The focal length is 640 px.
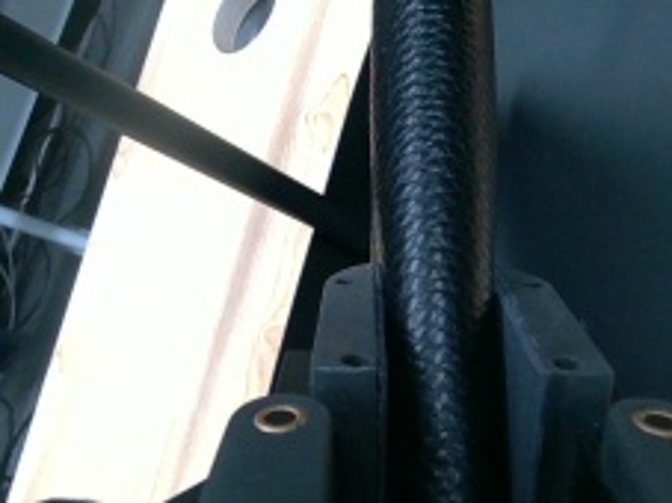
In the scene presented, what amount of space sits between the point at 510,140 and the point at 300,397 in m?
0.182

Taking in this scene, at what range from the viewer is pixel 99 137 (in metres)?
1.677

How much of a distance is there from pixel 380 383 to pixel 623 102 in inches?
6.86

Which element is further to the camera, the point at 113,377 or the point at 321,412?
the point at 113,377

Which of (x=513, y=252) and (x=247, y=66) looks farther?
(x=247, y=66)

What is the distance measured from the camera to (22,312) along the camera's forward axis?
1.703 meters

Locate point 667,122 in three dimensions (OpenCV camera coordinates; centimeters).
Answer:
(10.5, -4.1, 20.0)

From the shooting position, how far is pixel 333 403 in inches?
3.05

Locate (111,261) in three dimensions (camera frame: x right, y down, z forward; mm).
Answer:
(-129, 6, 378)

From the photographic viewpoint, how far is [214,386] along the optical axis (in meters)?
0.296

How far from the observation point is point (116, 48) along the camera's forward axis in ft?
5.941

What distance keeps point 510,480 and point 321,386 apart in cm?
3.2

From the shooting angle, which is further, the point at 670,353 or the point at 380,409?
the point at 670,353

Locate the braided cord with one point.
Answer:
(430, 226)

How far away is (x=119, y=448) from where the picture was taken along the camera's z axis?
32.6 centimetres

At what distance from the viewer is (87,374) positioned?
36.2 cm

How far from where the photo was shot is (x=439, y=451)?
0.285ft

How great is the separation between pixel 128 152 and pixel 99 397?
0.147m
